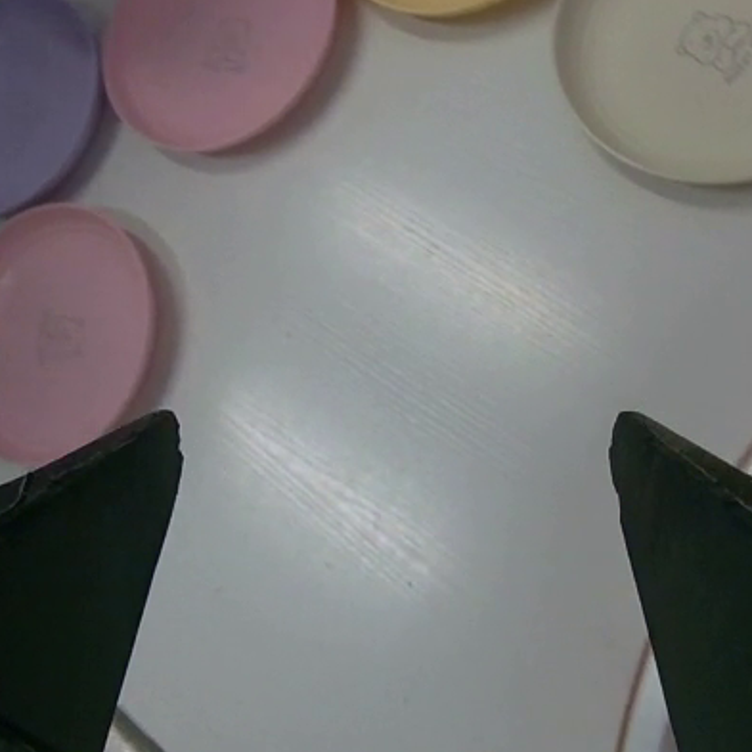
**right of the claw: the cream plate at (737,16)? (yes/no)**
yes

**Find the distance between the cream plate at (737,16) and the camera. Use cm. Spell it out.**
forty-five centimetres

